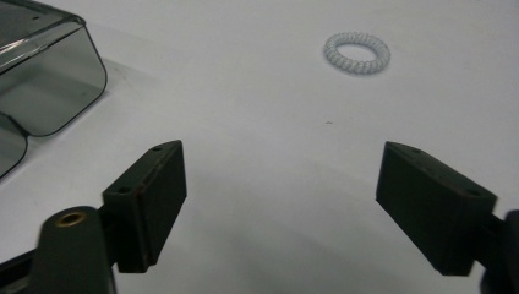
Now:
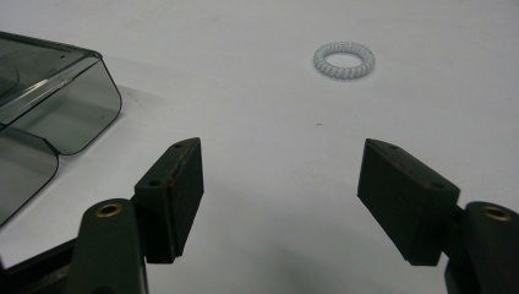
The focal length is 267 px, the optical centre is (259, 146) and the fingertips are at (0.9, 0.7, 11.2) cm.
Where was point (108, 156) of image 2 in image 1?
[88, 140]
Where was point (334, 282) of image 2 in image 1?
out of view
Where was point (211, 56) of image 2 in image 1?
[211, 36]
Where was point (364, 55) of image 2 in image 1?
[378, 49]
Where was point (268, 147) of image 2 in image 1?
[272, 144]
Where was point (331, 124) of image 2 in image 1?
[342, 122]
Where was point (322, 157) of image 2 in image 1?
[333, 158]
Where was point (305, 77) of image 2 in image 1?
[314, 68]
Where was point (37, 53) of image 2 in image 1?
[4, 10]
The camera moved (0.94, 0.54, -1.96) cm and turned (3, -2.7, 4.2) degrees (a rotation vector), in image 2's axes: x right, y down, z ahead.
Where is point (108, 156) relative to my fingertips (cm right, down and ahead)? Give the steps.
Same point in image 1: (88, 140)
Lens distortion: small
Without the rotation = (88, 140) rotated by (-3, 2.7, -4.2) degrees = (106, 166)
Disparity in y = 166 - 156 = 10 px
Pixels from centre = 166 - 146 = 20 px
Depth = (focal length * move down - pixels from centre * move ahead) / disparity = (267 * 0.54 - 20 * (-1.96)) / 10 = (144.18 - (-39.2)) / 10 = 183.38 / 10 = 18.3 cm
Right of the camera = (x - centre x) * depth / focal length = (108 - 259) * 18.3 / 267 = -10.3 cm
Down from the camera = (y - centre y) * depth / focal length = (156 - 146) * 18.3 / 267 = 0.7 cm
Offset = (right, down, depth) - fingertips = (-10.3, 0.7, 18.3) - (0.9, 0.7, 11.2) = (-11.2, 0.0, 7.1) cm
Is that point where the fingertips would close? no
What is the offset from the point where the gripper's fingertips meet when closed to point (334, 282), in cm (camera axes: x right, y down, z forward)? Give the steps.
Same point in image 1: out of view, so can't triangulate
Depth ~ 12.1 cm
Right of the camera = (x - centre x) * depth / focal length = (334 - 259) * 12.1 / 267 = 3.4 cm
Down from the camera = (y - centre y) * depth / focal length = (282 - 146) * 12.1 / 267 = 6.2 cm
Offset = (right, down, depth) - fingertips = (3.4, 6.2, 12.1) - (0.9, 0.7, 11.2) = (2.5, 5.5, 0.9) cm
Is that point where the fingertips would close? no
